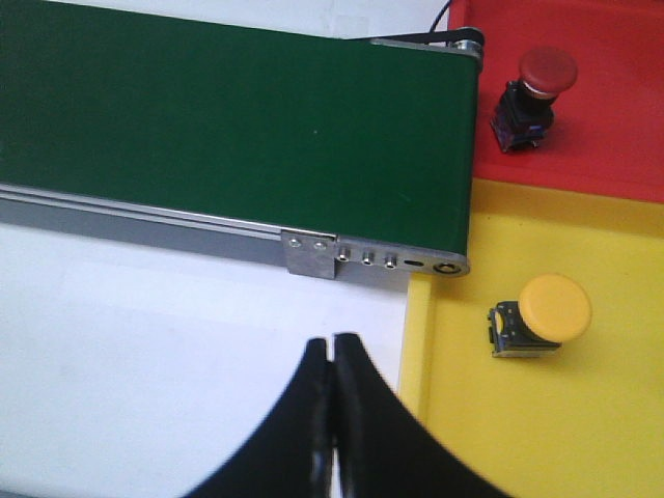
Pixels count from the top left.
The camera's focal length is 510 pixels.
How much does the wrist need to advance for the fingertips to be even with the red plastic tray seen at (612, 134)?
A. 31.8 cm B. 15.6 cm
A
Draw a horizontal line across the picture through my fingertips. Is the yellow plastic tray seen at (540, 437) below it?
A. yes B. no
A
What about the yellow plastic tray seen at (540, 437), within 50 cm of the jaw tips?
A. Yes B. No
A
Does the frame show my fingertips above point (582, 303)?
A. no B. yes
A
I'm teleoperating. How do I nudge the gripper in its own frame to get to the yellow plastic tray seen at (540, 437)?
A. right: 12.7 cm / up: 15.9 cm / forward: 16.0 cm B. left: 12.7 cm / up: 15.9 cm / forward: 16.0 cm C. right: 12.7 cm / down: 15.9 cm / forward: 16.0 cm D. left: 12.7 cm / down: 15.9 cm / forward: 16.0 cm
C
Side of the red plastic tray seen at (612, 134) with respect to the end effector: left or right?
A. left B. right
B
